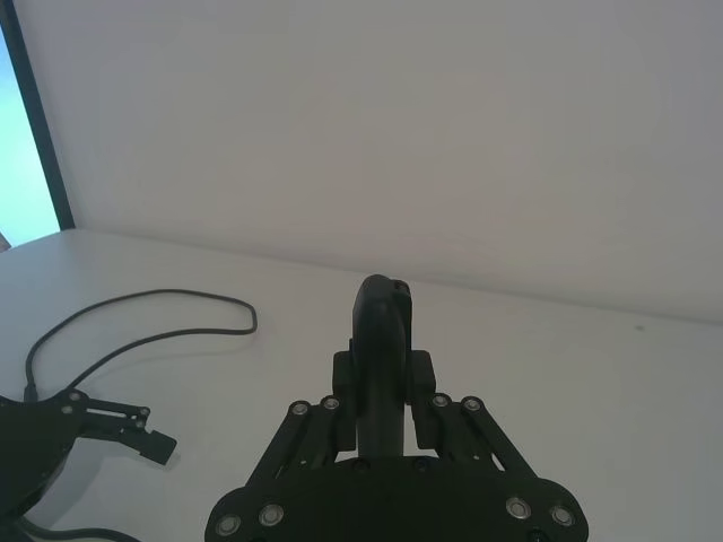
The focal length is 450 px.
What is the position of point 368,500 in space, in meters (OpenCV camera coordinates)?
(0.001, 0.054, 0.103)

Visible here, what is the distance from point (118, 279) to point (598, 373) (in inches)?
21.98

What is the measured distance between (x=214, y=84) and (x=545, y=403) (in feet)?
1.758

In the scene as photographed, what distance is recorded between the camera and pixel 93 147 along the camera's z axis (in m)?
0.675

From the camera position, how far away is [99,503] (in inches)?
11.39

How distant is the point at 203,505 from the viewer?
0.290 m

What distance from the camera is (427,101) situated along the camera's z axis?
50.4 cm

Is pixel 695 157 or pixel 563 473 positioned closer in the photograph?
pixel 563 473

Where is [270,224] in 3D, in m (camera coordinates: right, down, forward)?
(-0.134, -0.068, 0.639)

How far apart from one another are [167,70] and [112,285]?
0.291 m

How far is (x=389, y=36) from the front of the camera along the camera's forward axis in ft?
1.596

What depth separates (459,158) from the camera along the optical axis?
1.708 ft

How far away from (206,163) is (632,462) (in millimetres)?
598

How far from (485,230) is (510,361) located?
0.183 m

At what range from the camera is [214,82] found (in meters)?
0.571

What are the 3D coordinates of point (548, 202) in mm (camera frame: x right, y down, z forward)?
(214, -79, 512)

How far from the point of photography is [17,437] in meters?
0.235

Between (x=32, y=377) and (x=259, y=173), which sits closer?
(x=32, y=377)

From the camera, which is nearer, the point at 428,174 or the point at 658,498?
the point at 658,498

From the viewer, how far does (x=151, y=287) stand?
543mm

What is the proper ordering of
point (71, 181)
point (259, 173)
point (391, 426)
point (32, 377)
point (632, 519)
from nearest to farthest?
1. point (391, 426)
2. point (632, 519)
3. point (32, 377)
4. point (259, 173)
5. point (71, 181)

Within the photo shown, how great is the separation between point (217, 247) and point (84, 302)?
0.215 meters

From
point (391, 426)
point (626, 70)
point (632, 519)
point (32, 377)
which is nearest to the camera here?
point (391, 426)
